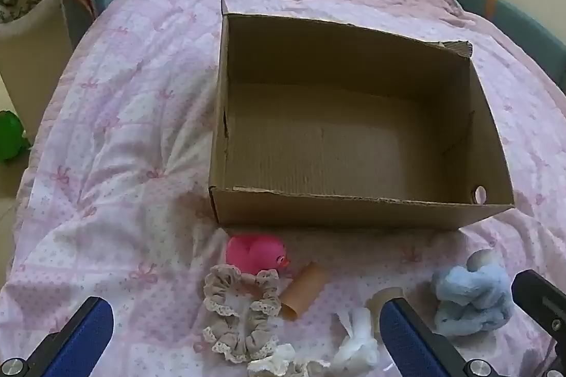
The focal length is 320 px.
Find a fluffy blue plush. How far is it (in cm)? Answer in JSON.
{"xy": [475, 297], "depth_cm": 19.6}
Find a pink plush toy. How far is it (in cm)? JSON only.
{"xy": [255, 253], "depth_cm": 24.4}
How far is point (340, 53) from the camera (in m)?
0.305
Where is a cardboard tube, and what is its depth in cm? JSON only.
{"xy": [304, 291], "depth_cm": 25.4}
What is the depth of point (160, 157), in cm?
34.8
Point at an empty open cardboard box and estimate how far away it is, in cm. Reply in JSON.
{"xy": [358, 205], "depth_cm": 22.6}
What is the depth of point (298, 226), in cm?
29.7
